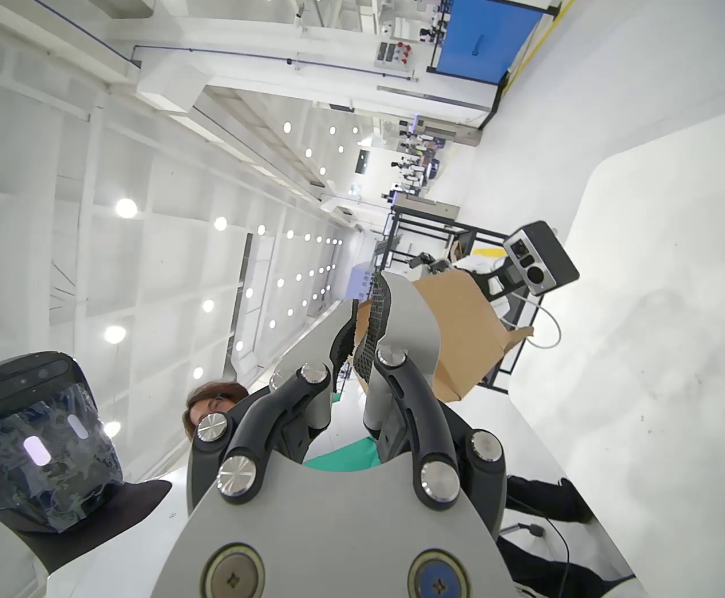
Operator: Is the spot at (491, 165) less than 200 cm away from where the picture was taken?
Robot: No
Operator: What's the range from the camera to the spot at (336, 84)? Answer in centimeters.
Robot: Looks like 340.7 cm.
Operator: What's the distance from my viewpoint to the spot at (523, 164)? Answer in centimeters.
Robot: 242.6 cm, roughly.
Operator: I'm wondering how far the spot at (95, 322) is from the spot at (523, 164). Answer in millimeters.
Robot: Around 4749 mm.
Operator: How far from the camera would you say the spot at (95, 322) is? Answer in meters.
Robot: Close to 2.917 m.
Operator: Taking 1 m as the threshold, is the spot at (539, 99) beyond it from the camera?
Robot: Yes
